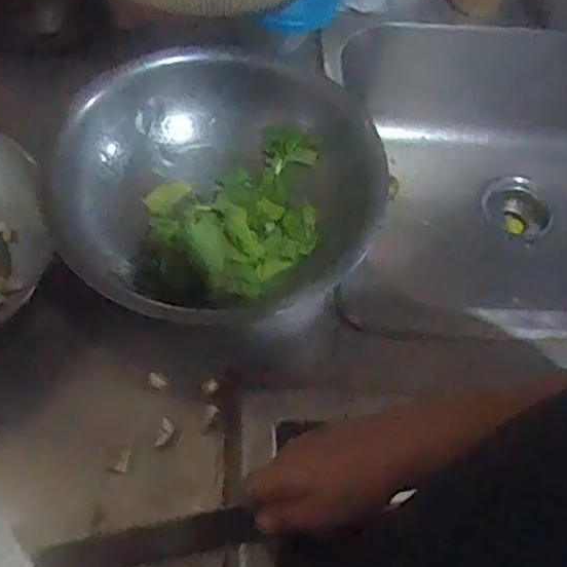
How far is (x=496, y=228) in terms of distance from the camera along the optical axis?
95.7 cm

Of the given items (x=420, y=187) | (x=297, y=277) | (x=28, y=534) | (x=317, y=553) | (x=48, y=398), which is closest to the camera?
(x=317, y=553)

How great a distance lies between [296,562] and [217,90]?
45.6 cm

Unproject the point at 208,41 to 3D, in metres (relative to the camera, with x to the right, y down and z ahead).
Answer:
(-0.076, -0.245, 0.632)

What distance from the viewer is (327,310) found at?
0.604 metres

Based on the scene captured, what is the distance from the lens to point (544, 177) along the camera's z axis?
39.26 inches

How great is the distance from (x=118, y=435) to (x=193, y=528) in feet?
0.456

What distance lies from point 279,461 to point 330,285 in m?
0.214

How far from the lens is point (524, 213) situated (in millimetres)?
977

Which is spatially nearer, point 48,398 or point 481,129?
point 48,398

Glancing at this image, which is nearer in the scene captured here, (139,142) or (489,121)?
(139,142)

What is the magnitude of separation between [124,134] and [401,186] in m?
0.466

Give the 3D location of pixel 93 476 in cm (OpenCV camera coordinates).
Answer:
(-15.7, 15.9, 52.4)

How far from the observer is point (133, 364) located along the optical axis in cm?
57.5

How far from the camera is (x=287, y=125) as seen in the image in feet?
2.185

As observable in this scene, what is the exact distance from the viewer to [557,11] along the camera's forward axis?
36.59 inches

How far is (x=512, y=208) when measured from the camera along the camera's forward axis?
973mm

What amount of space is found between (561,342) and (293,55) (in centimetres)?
38.5

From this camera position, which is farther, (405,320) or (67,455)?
(405,320)

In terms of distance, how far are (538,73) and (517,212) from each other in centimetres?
20.2

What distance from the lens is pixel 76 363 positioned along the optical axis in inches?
22.70

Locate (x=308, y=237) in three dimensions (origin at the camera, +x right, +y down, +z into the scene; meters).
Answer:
(0.024, -0.045, 0.624)

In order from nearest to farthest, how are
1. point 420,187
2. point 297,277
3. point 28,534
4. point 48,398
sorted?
1. point 28,534
2. point 48,398
3. point 297,277
4. point 420,187
